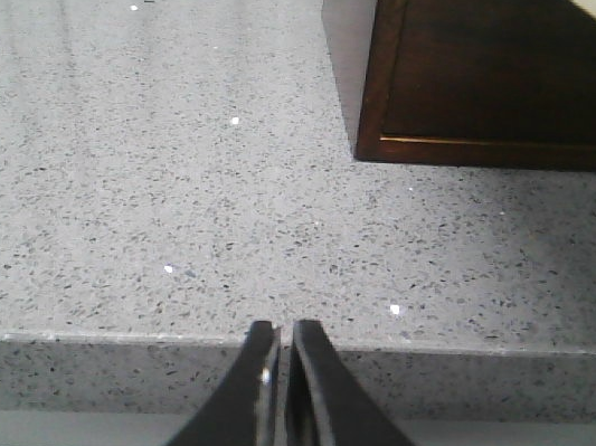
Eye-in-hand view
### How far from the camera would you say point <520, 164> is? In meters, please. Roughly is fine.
0.28

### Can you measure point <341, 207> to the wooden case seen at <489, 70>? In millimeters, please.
93

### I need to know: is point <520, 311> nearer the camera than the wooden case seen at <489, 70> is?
yes

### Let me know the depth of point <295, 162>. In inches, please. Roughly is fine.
11

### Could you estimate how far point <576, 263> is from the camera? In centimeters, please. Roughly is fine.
23

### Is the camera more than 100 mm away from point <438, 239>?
yes

